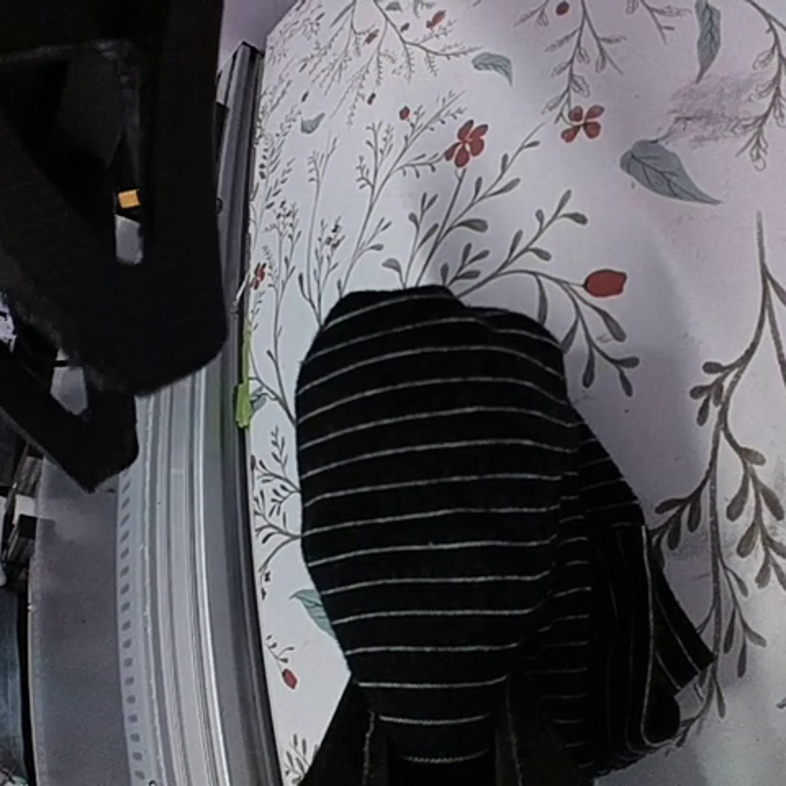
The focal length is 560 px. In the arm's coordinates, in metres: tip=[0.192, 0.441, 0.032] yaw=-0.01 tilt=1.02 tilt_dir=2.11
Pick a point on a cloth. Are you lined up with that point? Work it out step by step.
Cloth: at (495, 596)
Going straight down, the gripper lands at: (442, 674)
Error right in the image ≈ 0.024 m
Error up in the image ≈ 0.014 m
Image right, in the arm's axes = (cos(yaw), sin(yaw)) = (cos(-0.01), sin(-0.01)) = (1.000, -0.010)
Image up, in the arm's axes = (-sin(yaw), cos(yaw)) = (0.010, 1.000)
Move = error right × image right + error up × image up = 0.024 × (1.000, -0.010) + 0.014 × (0.010, 1.000) = (0.024, 0.014) m
New position = tip + move = (0.192, 0.441) + (0.024, 0.014) = (0.216, 0.455) m
Length of the move = √(0.024² + 0.014²) = 0.028 m
Lined up (within 0.02 m)? 0.028 ≥ 0.02, so no
